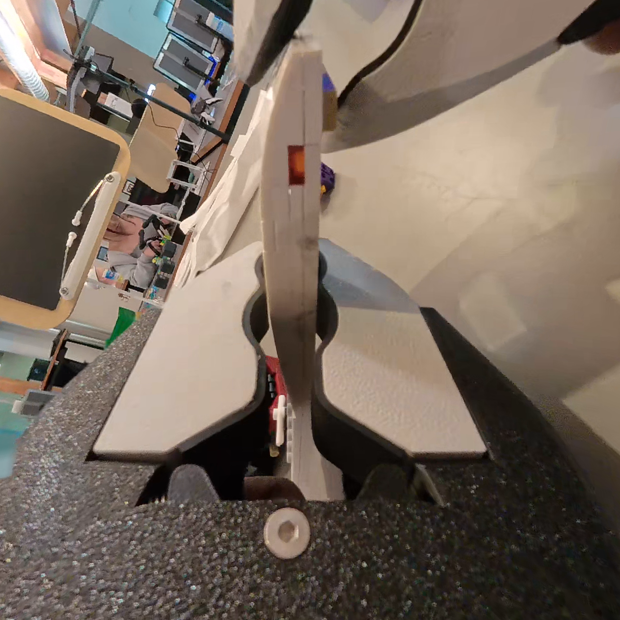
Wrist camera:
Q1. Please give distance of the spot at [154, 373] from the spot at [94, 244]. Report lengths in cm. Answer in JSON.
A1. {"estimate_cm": 61}

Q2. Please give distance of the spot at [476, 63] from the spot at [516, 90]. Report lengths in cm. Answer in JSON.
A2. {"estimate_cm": 10}

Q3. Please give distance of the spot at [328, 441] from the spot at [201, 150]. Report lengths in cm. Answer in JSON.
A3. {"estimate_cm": 218}

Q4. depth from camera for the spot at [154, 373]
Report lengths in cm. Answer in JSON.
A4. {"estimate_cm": 8}

